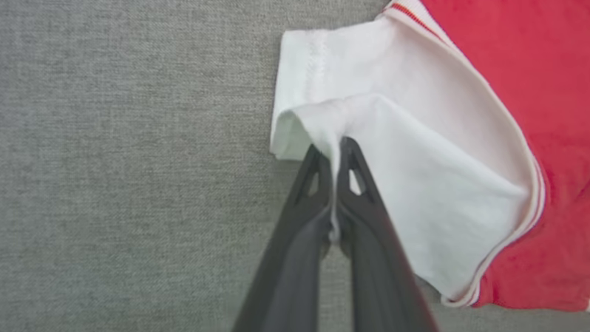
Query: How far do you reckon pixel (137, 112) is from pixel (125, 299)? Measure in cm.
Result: 6.9 centimeters
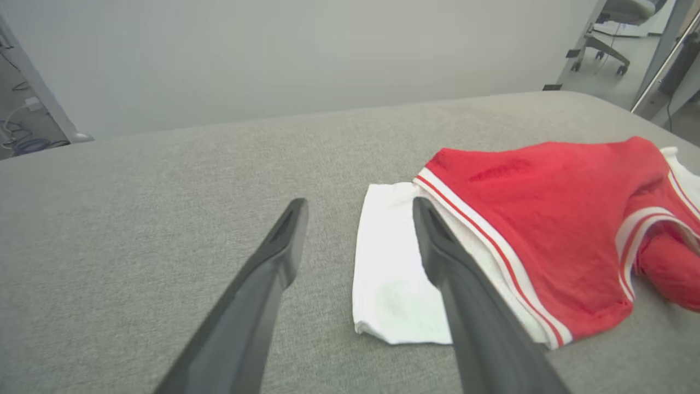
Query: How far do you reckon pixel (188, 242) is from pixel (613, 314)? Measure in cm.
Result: 31.4 centimeters
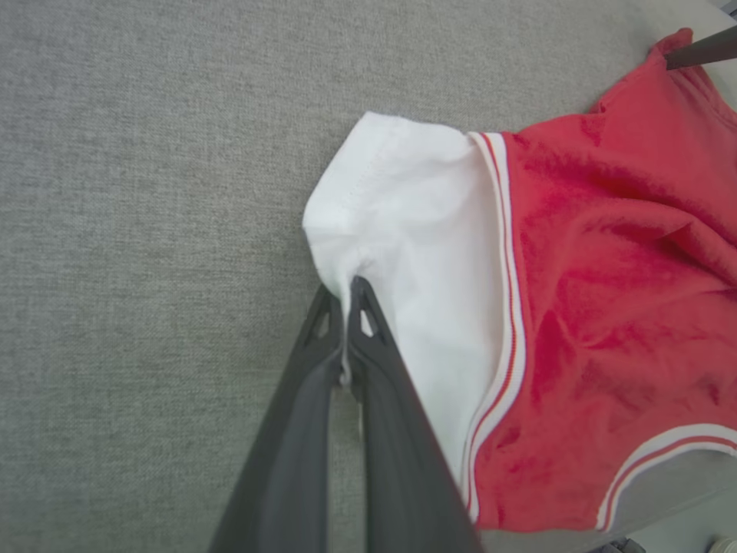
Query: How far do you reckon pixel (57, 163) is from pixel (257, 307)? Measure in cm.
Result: 8.1 centimeters
